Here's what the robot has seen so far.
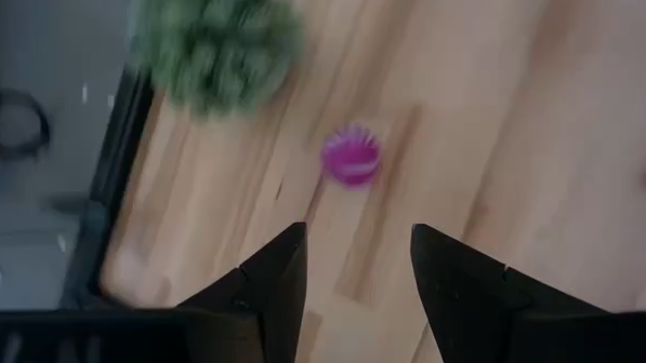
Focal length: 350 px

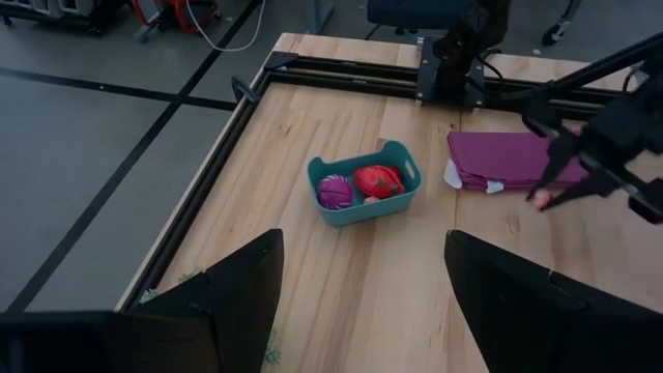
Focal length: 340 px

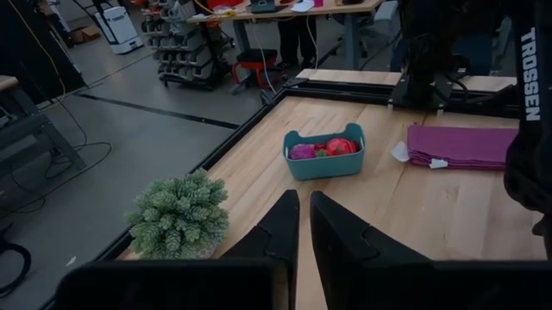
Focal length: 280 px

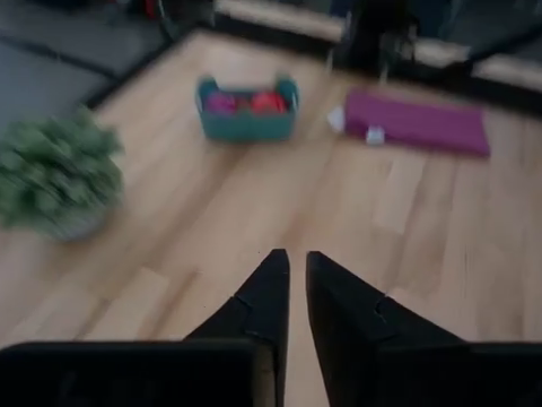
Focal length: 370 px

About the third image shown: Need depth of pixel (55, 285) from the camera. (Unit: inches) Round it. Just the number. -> 59
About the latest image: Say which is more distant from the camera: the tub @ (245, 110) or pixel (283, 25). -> pixel (283, 25)
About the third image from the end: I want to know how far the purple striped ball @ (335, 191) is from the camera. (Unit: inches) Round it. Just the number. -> 19
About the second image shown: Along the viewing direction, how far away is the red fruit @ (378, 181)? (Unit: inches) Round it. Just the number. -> 19
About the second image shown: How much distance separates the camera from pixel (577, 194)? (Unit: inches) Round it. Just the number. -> 15
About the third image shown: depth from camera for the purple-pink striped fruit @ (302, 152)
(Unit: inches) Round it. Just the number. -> 21
